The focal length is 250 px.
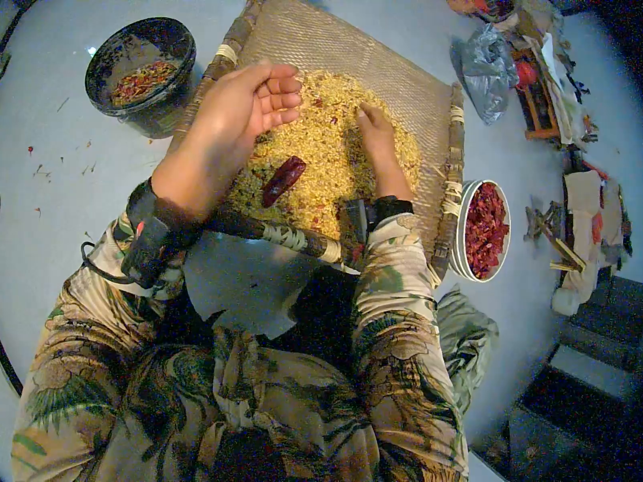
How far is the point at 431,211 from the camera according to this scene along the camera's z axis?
0.51m

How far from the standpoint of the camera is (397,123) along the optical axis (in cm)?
52.2

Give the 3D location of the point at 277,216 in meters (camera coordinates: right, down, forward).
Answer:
(-0.078, -0.044, 0.436)

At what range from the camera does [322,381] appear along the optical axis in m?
0.23

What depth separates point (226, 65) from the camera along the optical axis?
0.965ft

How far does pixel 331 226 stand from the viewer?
1.504 ft

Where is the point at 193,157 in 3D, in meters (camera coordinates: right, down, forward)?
(-0.097, -0.065, 0.164)

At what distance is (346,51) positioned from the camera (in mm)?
448

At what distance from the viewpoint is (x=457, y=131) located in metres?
0.51

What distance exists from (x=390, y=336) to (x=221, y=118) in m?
0.28

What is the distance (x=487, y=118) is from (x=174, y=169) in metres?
1.45

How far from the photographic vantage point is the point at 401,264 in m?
0.32

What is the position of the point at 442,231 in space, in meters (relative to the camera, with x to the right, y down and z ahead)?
(0.261, -0.020, 0.489)

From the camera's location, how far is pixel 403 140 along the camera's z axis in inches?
19.95
